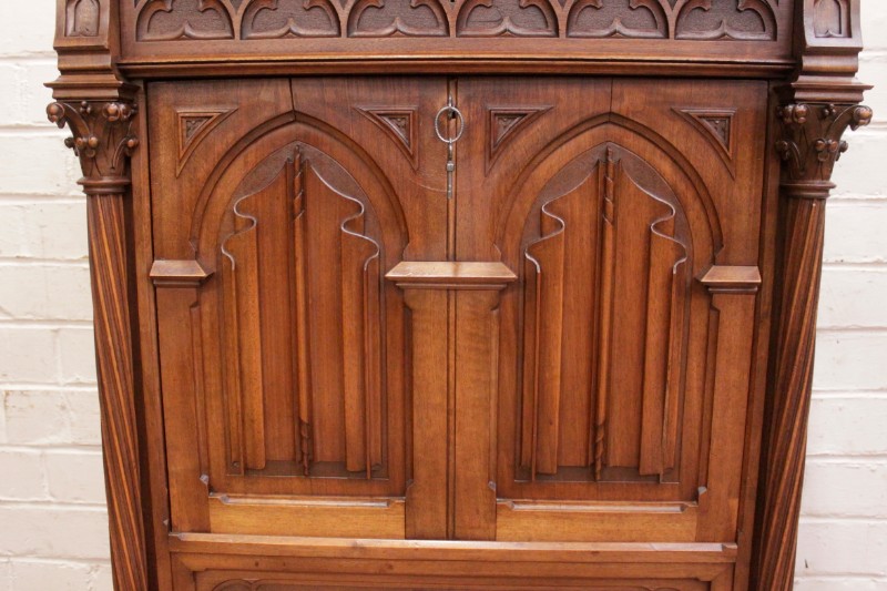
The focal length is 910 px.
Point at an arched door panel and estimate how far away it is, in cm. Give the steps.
Position in the image: (291, 305)
Endpoints: (277, 531), (304, 82)
Span in pixels = √((304 − 277)² + (531 − 82)²) = 450 px
Actual span ≈ 48.9 cm
Depth = focal length × actual span / span in pixels = 910 × 48.9 / 450 = 98.9 cm
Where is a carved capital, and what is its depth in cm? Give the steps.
Position in the image: (815, 143)
Endpoints: (789, 194), (835, 104)
Span in pixels = √((835 − 789)² + (194 − 104)²) = 101 px
Actual span ≈ 10.2 cm
Depth = focal length × actual span / span in pixels = 910 × 10.2 / 101 = 91.9 cm
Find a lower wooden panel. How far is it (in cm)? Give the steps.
Position in the image: (307, 517)
Endpoints: (210, 515), (403, 519)
Span in pixels = √((403 − 210)² + (519 − 515)²) = 193 px
Actual span ≈ 21.5 cm
Depth = focal length × actual span / span in pixels = 910 × 21.5 / 193 = 101.4 cm
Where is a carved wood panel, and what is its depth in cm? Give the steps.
Position in the image: (615, 305)
Endpoints: (602, 85), (625, 538)
Span in pixels = √((625 − 602)² + (538 − 85)²) = 454 px
Actual span ≈ 48.6 cm
Depth = focal length × actual span / span in pixels = 910 × 48.6 / 454 = 97.4 cm
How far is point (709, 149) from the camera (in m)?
0.962
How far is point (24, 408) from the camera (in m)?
1.306
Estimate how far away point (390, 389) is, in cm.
100.1
